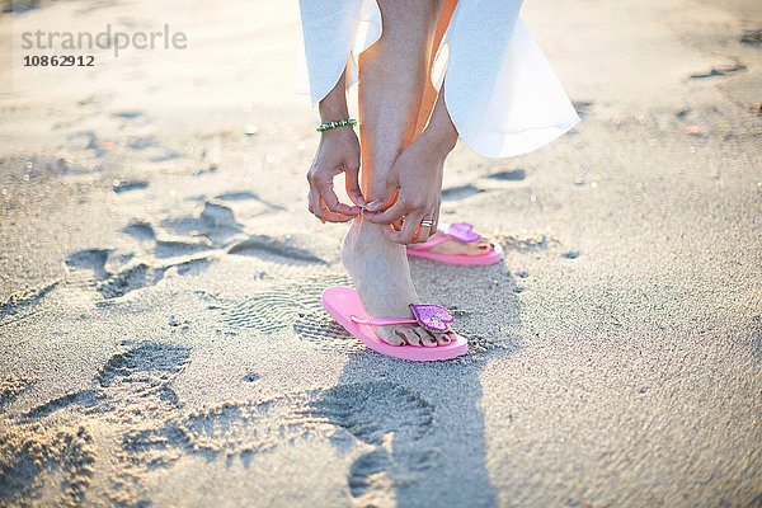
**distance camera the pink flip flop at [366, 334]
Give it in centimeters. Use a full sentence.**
The pink flip flop at [366, 334] appears at a camera distance of 111.5 centimeters.

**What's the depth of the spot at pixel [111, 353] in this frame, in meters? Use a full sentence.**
Measured from the camera, the spot at pixel [111, 353] is 1.088 meters away.

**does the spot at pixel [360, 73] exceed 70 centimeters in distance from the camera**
Yes

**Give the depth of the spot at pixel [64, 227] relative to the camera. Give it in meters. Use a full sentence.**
The z-distance from the camera to the spot at pixel [64, 227] is 1.396 meters.

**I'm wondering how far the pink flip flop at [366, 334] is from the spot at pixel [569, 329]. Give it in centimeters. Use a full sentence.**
Measured point to point, the spot at pixel [569, 329] and the pink flip flop at [366, 334] are 27.8 centimeters apart.

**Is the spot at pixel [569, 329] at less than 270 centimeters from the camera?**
Yes

